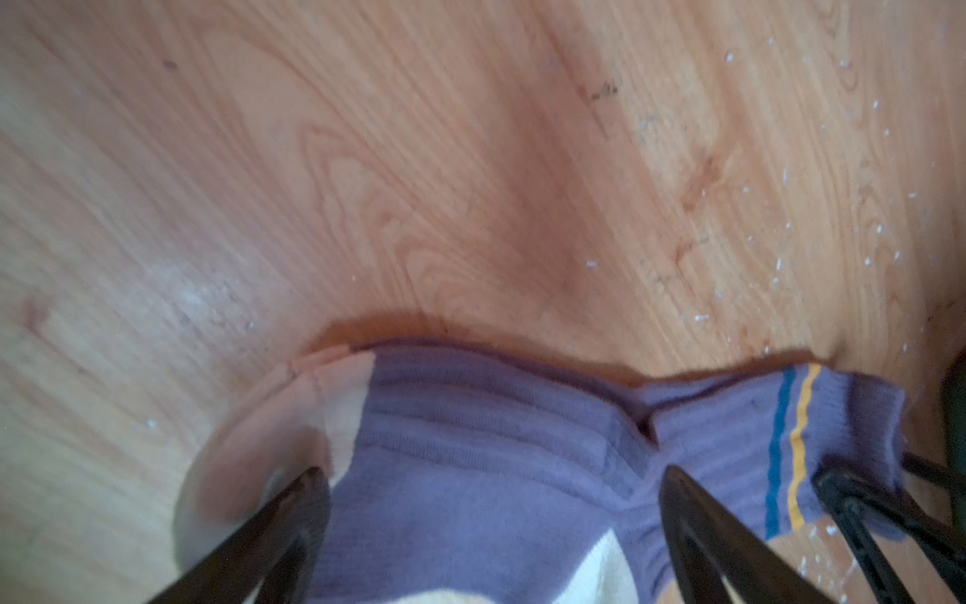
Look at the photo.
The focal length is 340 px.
The side offset from the fingertips to the sock at (494, 462) works out to 3 mm right.
Only counting the approach direction, the sock at (494, 462) is forward of the fingertip plane by 21 mm.
